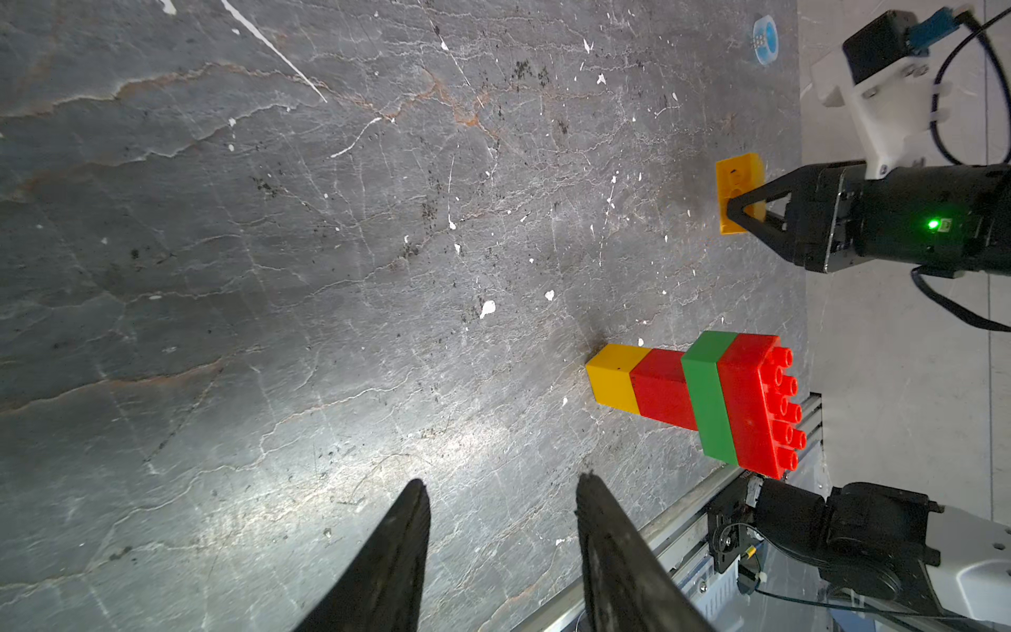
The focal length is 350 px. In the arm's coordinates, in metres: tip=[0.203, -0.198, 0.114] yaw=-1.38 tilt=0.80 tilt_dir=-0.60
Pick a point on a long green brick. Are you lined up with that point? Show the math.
Long green brick: at (700, 358)
Going straight down, the gripper lands at: (384, 420)
Gap right in the image ≈ 0.143 m
Gap up in the image ≈ 0.026 m
Image right, in the arm's axes = (cos(yaw), sin(yaw)) = (cos(-1.38), sin(-1.38)) = (0.190, -0.982)
Image up, in the arm's axes = (-sin(yaw), cos(yaw)) = (0.982, 0.190)
Move = gap right * image right + gap up * image up = 0.143 * (0.190, -0.982) + 0.026 * (0.982, 0.190) = (0.053, -0.135) m
New position = tip + move = (0.203, -0.198) + (0.053, -0.135) = (0.256, -0.333) m
Distance to move = sqrt(0.053^2 + (-0.135)^2) = 0.145 m
Lined up (within 0.02 m)? 0.145 >= 0.02, so no
